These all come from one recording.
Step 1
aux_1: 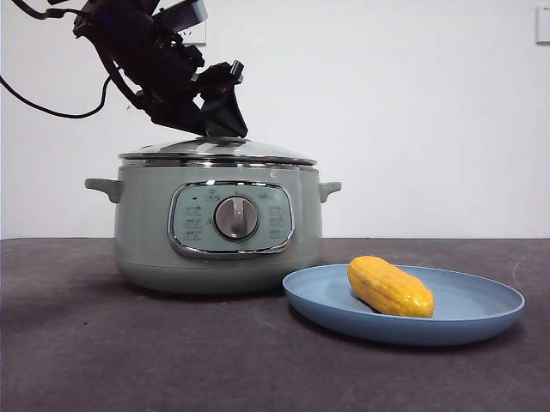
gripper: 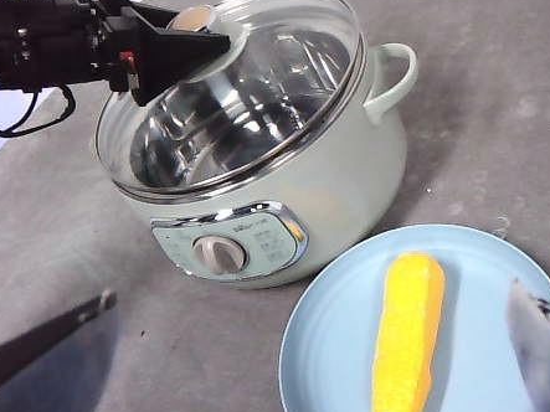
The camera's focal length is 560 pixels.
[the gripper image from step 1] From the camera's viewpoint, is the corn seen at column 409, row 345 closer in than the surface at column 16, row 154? Yes.
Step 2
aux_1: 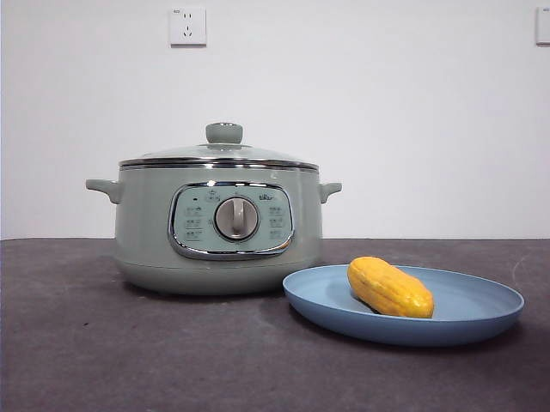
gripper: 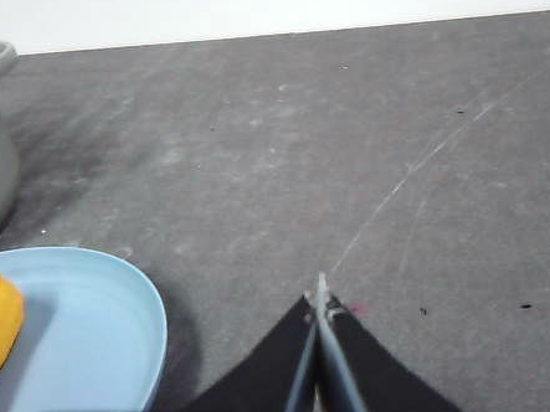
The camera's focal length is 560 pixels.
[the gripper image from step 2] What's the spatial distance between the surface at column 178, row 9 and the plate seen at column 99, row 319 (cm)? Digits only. 53.5
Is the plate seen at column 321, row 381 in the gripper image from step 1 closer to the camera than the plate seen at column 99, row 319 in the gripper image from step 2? No.
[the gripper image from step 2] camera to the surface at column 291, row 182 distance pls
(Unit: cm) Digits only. 42.0
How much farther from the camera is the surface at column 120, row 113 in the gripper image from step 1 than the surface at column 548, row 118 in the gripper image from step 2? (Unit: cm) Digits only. 7.2
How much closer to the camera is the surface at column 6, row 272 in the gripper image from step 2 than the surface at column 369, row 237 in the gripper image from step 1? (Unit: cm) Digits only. 13.2
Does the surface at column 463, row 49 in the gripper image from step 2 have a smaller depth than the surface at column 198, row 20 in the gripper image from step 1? No.
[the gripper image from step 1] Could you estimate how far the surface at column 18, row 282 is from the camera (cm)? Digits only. 65.2
